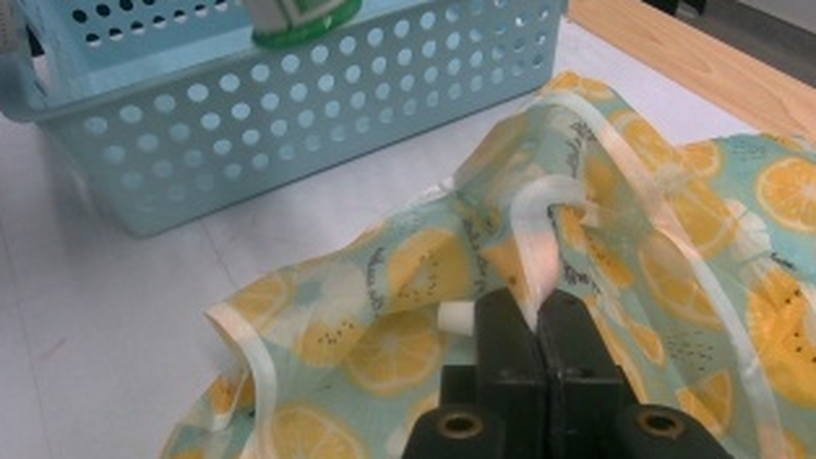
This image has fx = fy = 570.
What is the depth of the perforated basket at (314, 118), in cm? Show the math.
Real size ≈ 23.0 cm
Edge pixels: (3, 113), (473, 113)
Apparent size = 473 - 3 = 470 px
Depth = focal length * real size / apparent size = 570 * 23.0 / 470 = 27.9 cm
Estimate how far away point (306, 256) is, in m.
0.288
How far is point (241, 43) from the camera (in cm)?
42.0
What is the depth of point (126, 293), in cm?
27.6
